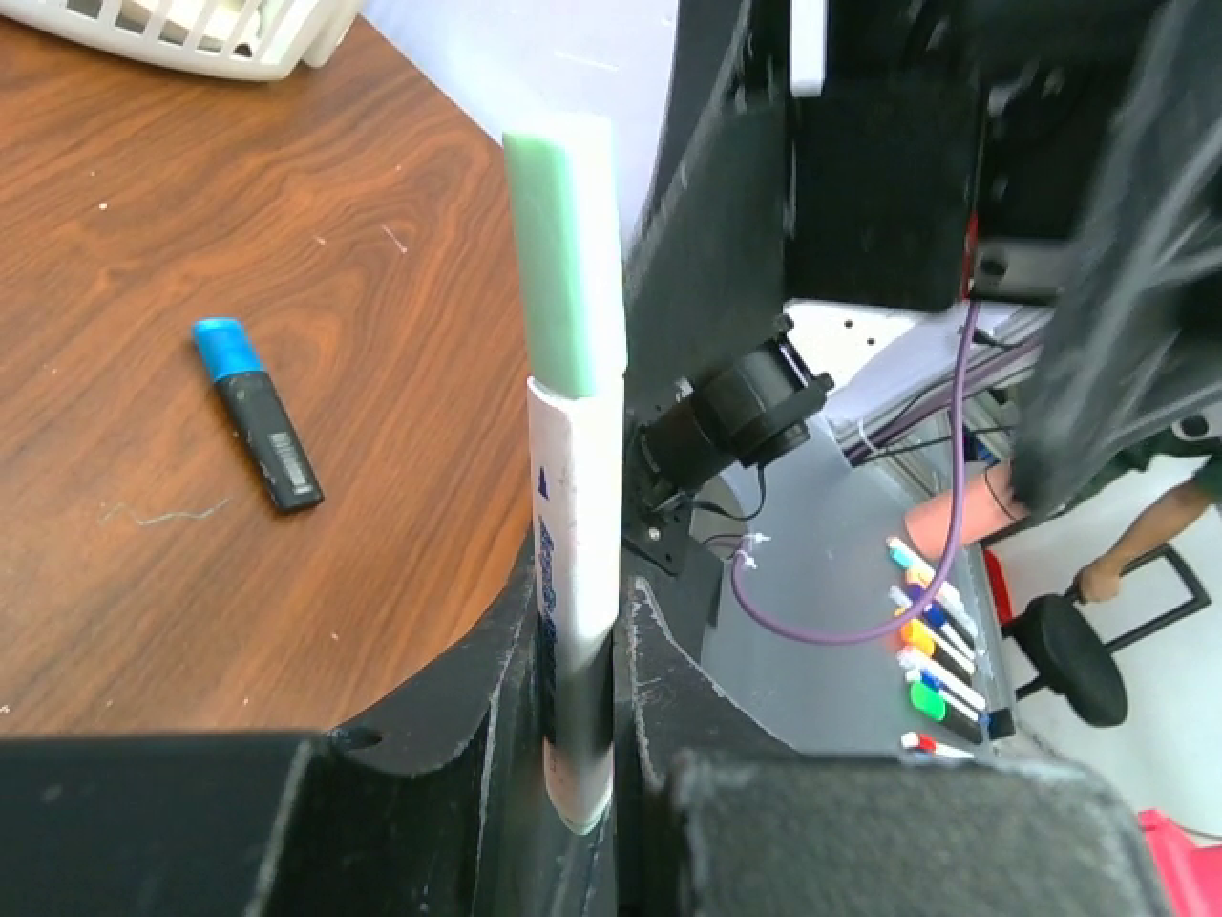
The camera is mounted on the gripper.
Which vertical edge of the picture, right or left, is furthest from the blue cap near x=222, y=342?
Right.
Sweeping your eyes across from the right edge, would the blue cap near x=222, y=342 be seen after or before the midpoint?
After.
